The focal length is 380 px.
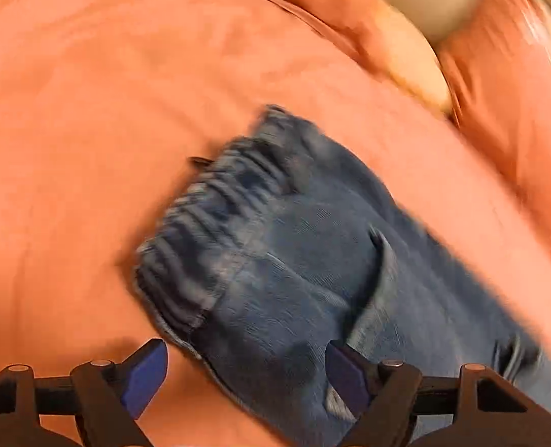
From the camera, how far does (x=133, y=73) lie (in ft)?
0.877

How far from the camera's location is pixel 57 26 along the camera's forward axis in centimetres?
24.9

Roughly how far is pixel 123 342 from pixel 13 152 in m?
0.129

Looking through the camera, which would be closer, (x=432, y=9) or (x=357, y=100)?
(x=357, y=100)

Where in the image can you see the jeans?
(295, 262)

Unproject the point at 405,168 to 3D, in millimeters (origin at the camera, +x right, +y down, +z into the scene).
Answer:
(149, -65, 419)

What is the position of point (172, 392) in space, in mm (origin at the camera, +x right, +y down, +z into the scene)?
(-49, 81, 166)

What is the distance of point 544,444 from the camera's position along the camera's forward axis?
0.050 meters

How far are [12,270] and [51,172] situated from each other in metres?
0.065

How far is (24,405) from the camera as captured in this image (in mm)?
61

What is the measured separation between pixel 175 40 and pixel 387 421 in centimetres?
34.9

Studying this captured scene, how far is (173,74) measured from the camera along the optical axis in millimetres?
291

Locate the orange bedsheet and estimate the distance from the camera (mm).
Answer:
[15, 119], 192 mm

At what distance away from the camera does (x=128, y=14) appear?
307 mm

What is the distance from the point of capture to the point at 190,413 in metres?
0.164

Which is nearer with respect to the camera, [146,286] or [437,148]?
[146,286]

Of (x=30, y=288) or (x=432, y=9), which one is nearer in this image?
(x=30, y=288)

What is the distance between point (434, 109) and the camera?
61.7 cm

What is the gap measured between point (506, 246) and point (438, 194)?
0.183m
